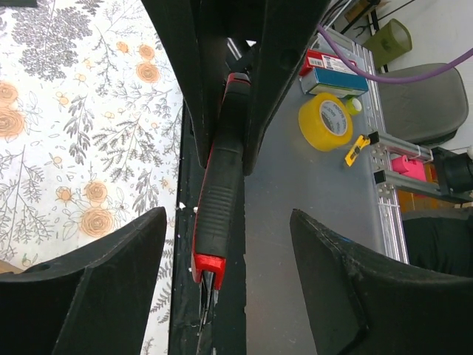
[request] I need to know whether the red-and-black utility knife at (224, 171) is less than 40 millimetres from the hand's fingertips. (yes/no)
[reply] yes
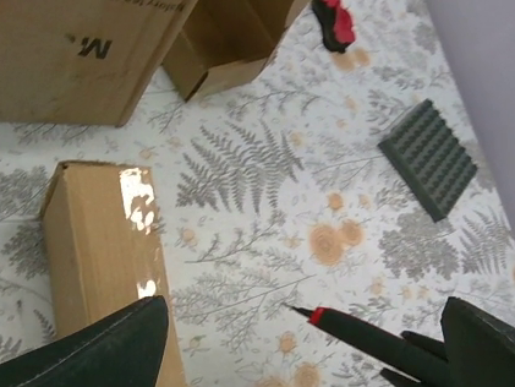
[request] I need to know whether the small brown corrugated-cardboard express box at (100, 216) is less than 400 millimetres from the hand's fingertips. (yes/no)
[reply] yes
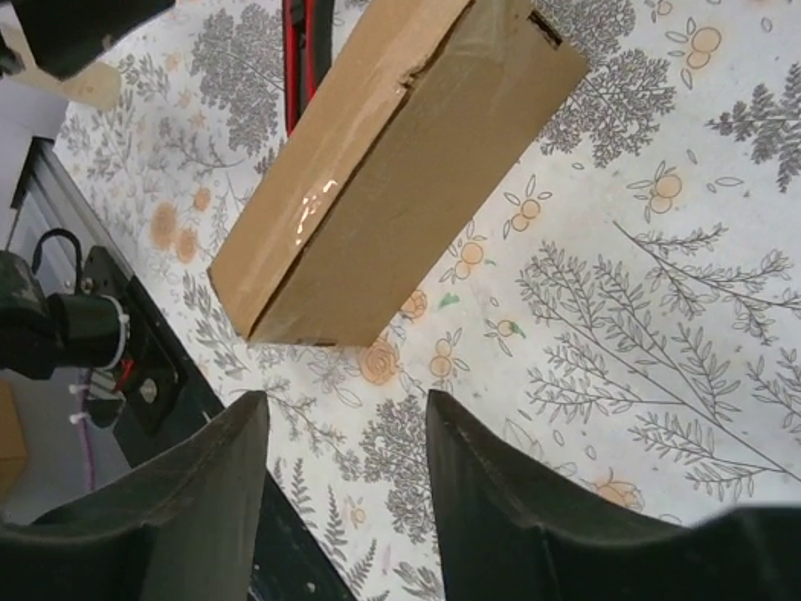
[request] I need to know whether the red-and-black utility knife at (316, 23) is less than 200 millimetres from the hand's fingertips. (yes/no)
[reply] no
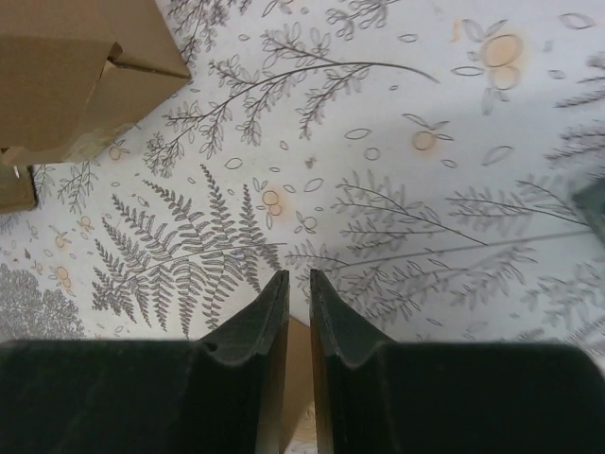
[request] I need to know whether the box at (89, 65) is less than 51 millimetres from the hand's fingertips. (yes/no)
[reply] no
